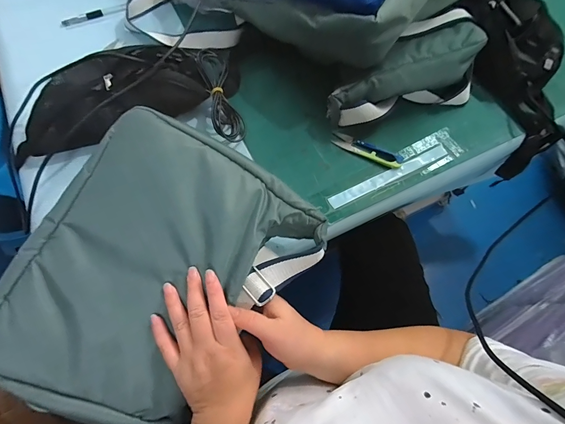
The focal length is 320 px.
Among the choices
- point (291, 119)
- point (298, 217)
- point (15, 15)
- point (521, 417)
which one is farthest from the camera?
point (15, 15)

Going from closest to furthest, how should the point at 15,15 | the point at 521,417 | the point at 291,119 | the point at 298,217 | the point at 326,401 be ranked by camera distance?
the point at 521,417, the point at 326,401, the point at 298,217, the point at 291,119, the point at 15,15

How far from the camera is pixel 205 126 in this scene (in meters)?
0.528

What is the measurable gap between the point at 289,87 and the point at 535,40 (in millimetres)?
413

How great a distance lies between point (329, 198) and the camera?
47.5 cm

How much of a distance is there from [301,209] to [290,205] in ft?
0.047

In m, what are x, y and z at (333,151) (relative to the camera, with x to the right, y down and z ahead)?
(0.081, -0.096, 0.507)

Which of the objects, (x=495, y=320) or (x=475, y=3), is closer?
(x=475, y=3)

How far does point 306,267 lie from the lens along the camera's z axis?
1.280 ft

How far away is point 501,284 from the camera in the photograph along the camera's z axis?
1151 mm

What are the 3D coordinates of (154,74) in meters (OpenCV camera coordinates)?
(-0.184, -0.197, 0.459)

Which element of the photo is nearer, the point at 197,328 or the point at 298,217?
the point at 197,328

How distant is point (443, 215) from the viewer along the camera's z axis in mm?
1215

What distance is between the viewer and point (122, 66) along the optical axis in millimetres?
466

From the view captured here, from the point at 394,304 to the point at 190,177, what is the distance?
462 millimetres

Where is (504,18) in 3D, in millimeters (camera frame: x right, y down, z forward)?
(371, -322, 527)

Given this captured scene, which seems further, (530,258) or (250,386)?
(530,258)

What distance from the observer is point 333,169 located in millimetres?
499

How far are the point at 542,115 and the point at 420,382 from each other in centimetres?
50.4

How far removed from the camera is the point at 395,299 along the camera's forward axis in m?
0.616

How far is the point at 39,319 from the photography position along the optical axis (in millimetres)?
335

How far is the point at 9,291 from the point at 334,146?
450 mm

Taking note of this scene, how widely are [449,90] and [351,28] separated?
227 mm
